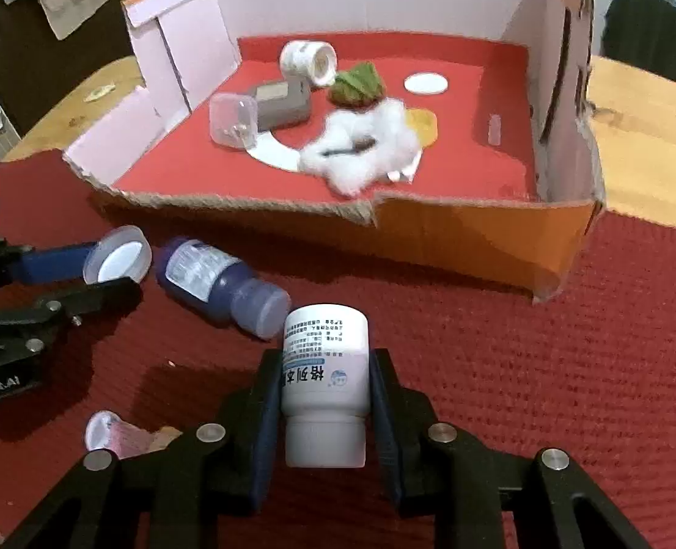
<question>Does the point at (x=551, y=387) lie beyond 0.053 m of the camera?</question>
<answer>yes</answer>
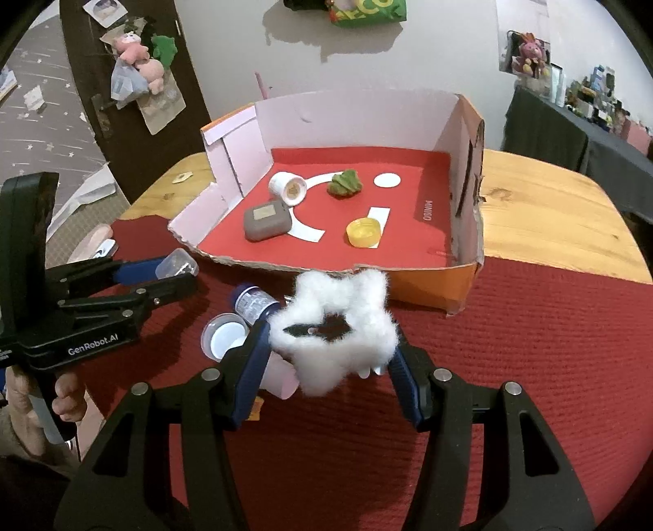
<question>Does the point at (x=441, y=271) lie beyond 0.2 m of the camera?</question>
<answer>no</answer>
